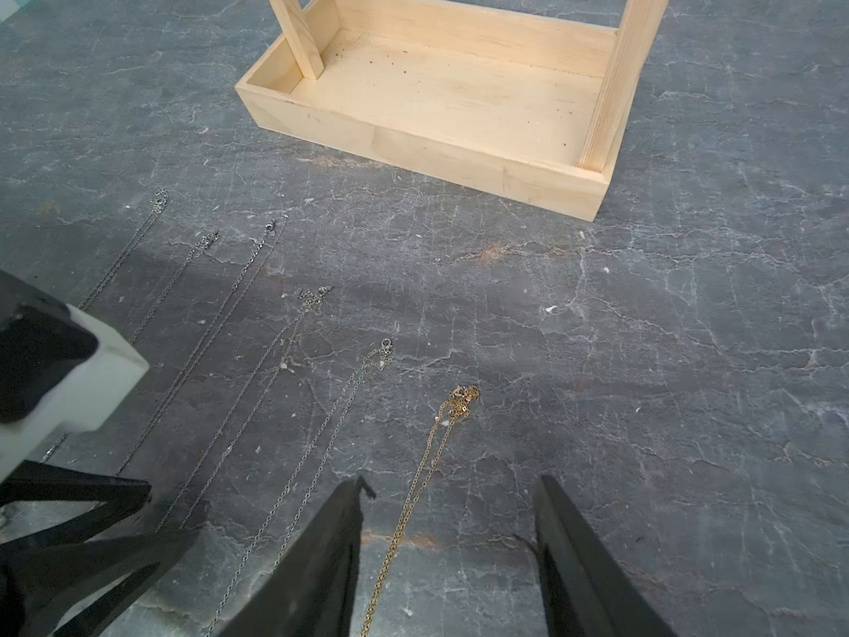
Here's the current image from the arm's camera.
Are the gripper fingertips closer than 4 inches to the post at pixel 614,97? nope
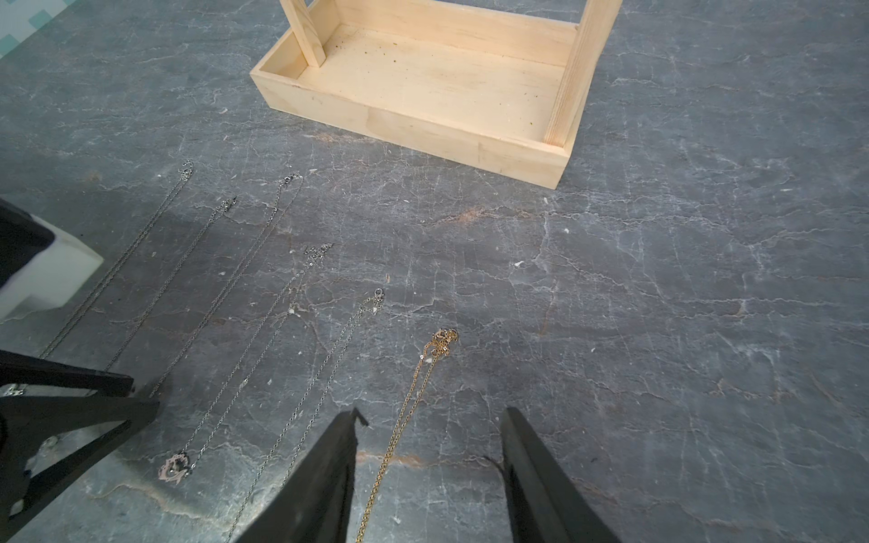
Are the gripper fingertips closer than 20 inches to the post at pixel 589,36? yep
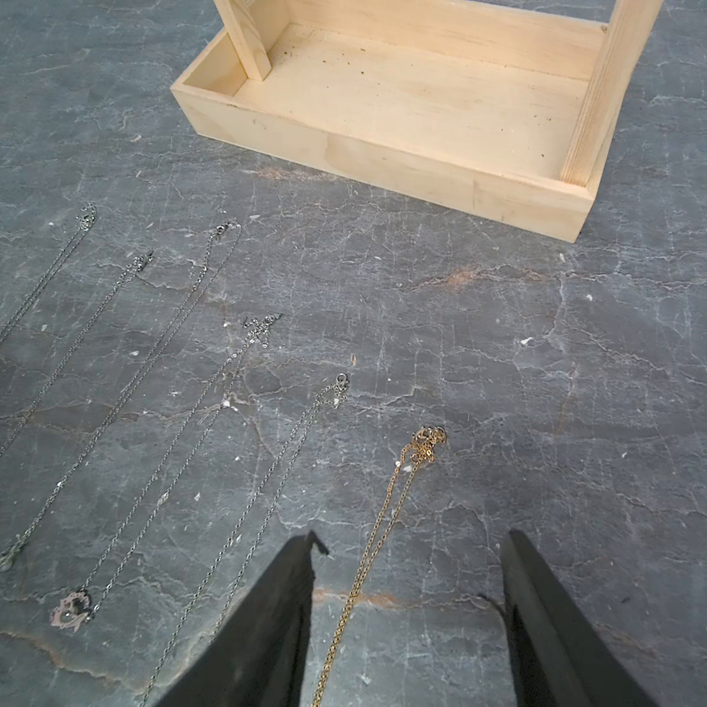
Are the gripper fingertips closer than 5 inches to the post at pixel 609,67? nope
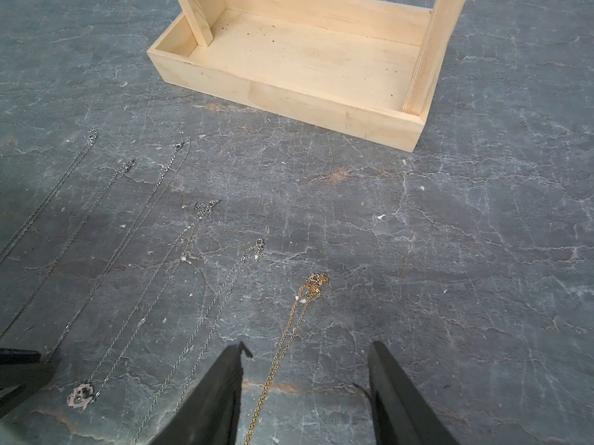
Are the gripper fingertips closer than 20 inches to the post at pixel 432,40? yep
